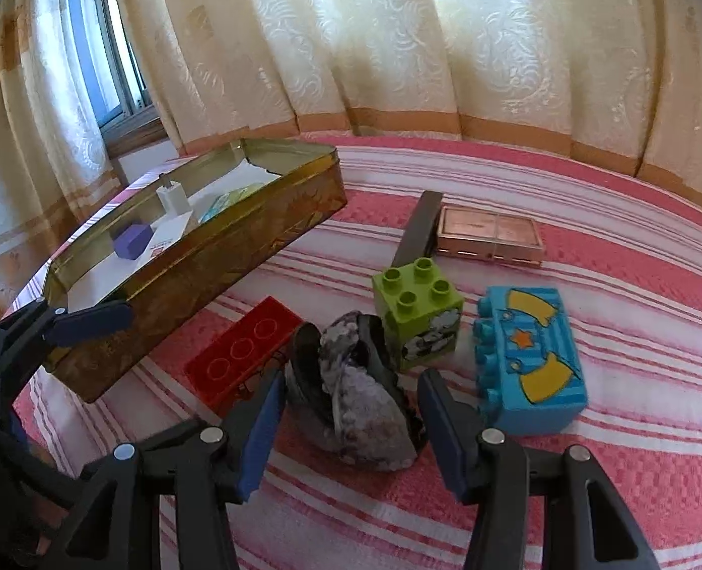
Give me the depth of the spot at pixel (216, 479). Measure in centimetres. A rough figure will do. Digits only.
6
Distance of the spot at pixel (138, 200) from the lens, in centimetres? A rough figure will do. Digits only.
28
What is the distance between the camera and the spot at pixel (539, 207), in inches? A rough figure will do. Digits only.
9
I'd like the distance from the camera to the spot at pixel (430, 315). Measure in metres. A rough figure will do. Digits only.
0.12
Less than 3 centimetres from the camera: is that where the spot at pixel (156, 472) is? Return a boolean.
false
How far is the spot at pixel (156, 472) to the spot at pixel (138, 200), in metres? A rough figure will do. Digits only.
0.33
